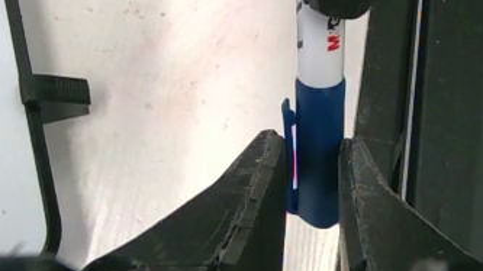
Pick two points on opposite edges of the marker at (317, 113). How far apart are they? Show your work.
True size: about 1.4 cm
Edges: (283, 113), (343, 113)
Size in the image = 343 - 283 = 60 px
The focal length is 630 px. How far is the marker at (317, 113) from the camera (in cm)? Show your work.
Distance from the camera = focal length * true size / size in the image = 630 * 1.4 / 60 = 14.7 cm
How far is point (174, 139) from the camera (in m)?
0.312
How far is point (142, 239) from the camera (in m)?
0.084
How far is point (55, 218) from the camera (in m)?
0.253
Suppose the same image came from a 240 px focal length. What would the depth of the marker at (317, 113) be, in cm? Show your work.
Distance from the camera = focal length * true size / size in the image = 240 * 1.4 / 60 = 5.6 cm
